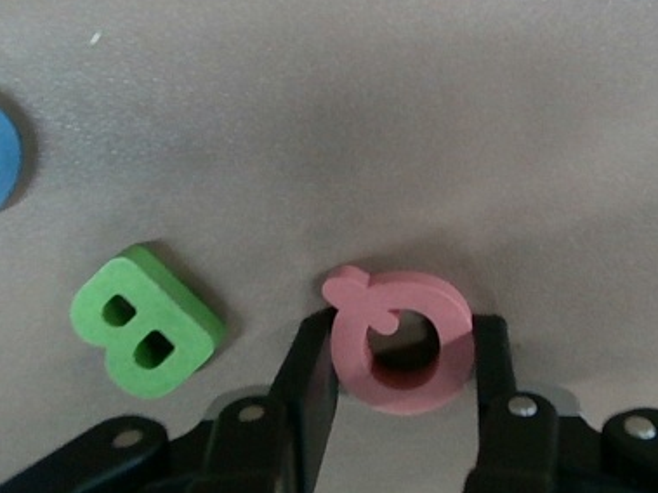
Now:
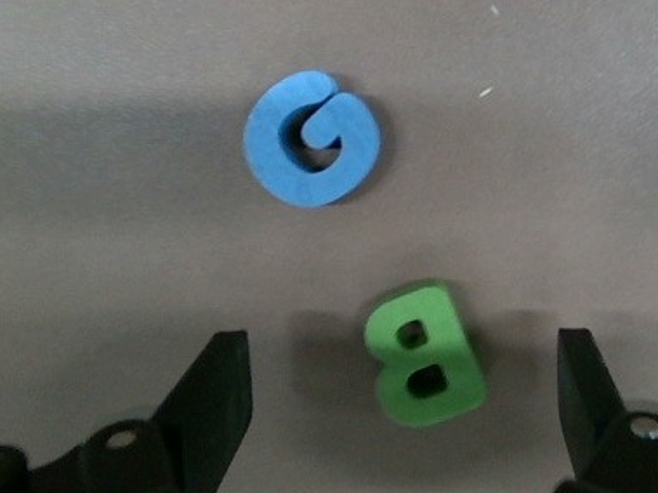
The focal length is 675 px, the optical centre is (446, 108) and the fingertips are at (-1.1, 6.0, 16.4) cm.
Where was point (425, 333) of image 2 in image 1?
[130, 305]
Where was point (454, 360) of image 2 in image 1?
[169, 321]
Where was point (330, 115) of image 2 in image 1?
out of view
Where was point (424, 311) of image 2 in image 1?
[119, 284]
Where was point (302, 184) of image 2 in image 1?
out of view
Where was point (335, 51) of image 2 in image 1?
out of view
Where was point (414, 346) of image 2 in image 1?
[125, 321]
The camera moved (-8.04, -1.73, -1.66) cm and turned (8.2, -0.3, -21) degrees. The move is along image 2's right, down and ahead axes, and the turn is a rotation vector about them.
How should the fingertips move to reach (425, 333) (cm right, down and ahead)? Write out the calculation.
Match in image 1: (130, 305)
Lens distortion: small
With the camera's turn undone = (130, 305) rotated by (-8.2, 0.3, 21) degrees = (52, 278)
Parallax in x = 52 − 425 = -373 px
Pixels from centre = 52 − 446 = -394 px
Depth = (focal length × move right − pixels from centre × move ahead) ÷ parallax = (675 × (-8.04) − (-394) × (-1.66)) ÷ (-373) = (-5427 − 654.04) ÷ (-373) = -6081.04 ÷ (-373) = 16.3 cm
Right of the camera = (x − centre x) × depth ÷ focal length = (425 − 446) × 16.3 ÷ 675 = -0.5 cm
Down from the camera = (y − centre y) × depth ÷ focal length = (333 − 108) × 16.3 ÷ 675 = 5.4 cm
Offset = (right, down, depth) − fingertips = (-0.5, 5.4, 16.3) − (-1.1, 6.0, 16.4) = (0.6, -0.6, -0.1) cm
If I closed now, would that point be between the fingertips? yes
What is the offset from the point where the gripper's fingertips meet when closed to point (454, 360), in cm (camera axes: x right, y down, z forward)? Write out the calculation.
Match in image 1: (169, 321)
Lens distortion: small
With the camera's turn undone = (169, 321) rotated by (-8.2, 0.3, 21) degrees = (82, 309)
Parallax in x = 82 − 454 = -372 px
Pixels from centre = 82 − 446 = -364 px
Depth = (focal length × move right − pixels from centre × move ahead) ÷ parallax = (675 × (-8.04) − (-364) × (-1.66)) ÷ (-372) = (-5427 − 604.24) ÷ (-372) = -6031.24 ÷ (-372) = 16.2 cm
Right of the camera = (x − centre x) × depth ÷ focal length = (454 − 446) × 16.2 ÷ 675 = 0.2 cm
Down from the camera = (y − centre y) × depth ÷ focal length = (360 − 108) × 16.2 ÷ 675 = 6.0 cm
Offset = (right, down, depth) − fingertips = (0.2, 6.0, 16.2) − (-1.1, 6.0, 16.4) = (1.3, 0.0, -0.2) cm
If I closed now, would that point be between the fingertips? yes
